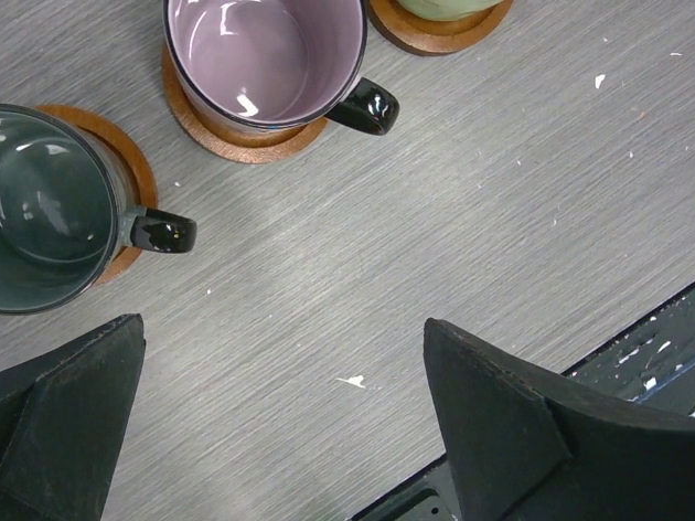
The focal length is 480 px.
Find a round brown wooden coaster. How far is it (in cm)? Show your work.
Position in the image: (425, 38)
Edge pixels: (376, 28), (494, 28)
Size in pixels = 494 − 376 = 118 px
Real size ≈ 7.9 cm
Distance from the camera = focal length × real size / size in pixels = 480 × 7.9 / 118 = 32.1 cm
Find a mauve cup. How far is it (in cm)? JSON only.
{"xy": [265, 54], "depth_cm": 28.6}
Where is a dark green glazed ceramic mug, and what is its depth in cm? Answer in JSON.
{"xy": [15, 212], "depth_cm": 27.4}
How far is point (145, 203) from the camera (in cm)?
28.9
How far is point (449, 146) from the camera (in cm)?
33.0
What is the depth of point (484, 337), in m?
0.367
